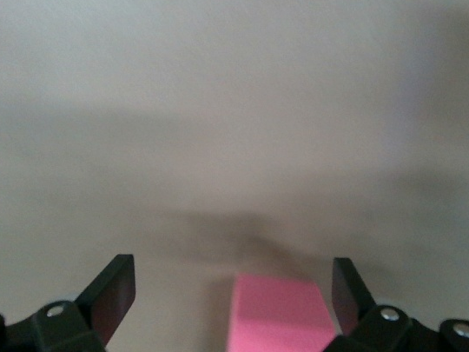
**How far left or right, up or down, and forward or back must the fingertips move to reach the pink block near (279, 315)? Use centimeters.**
right 2.4 centimeters, down 3.9 centimeters and forward 2.9 centimeters

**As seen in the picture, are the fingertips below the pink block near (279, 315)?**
no

